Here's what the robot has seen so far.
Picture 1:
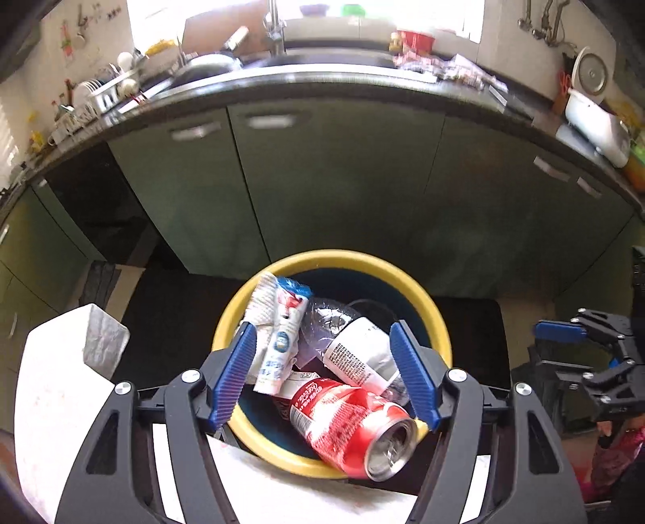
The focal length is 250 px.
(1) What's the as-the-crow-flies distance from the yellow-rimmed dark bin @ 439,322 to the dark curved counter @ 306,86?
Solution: About 40.3 cm.
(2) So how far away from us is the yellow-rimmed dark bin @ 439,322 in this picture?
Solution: About 23.1 cm.
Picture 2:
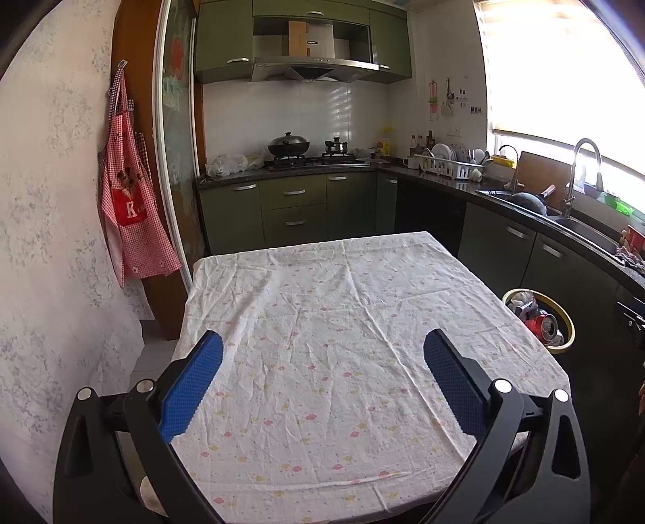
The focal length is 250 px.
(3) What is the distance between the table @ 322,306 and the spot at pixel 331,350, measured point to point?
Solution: About 10.1 cm.
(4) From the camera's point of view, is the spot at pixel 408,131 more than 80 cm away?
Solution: Yes.
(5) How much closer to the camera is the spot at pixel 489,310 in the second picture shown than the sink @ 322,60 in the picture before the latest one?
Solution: 14.4 cm.
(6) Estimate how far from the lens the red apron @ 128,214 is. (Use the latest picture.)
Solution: About 80.9 cm.
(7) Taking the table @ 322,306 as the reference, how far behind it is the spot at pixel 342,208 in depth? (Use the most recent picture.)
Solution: About 137.1 cm.
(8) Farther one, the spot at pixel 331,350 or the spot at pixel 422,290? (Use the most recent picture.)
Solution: The spot at pixel 422,290.
